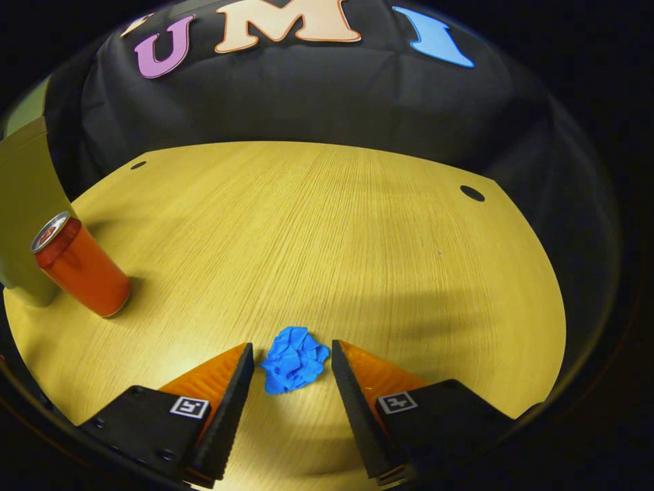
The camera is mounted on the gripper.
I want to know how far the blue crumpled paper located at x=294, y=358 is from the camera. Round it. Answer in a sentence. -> The distance between the camera and the blue crumpled paper located at x=294, y=358 comes out to 0.13 m.
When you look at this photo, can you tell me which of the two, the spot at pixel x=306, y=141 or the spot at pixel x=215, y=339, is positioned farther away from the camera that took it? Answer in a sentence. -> Seen from the camera, of the spot at pixel x=306, y=141 and the spot at pixel x=215, y=339 the further one is the spot at pixel x=306, y=141.
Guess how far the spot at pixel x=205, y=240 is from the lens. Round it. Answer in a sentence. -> From where the picture was taken, the spot at pixel x=205, y=240 is about 0.23 m away.
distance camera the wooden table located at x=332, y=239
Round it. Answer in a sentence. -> Along the camera's viewing axis, the wooden table located at x=332, y=239 is 0.25 m out.
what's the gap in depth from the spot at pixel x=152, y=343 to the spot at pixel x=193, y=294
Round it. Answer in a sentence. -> Measured from the camera, the spot at pixel x=193, y=294 sits behind the spot at pixel x=152, y=343 by 0.05 m.
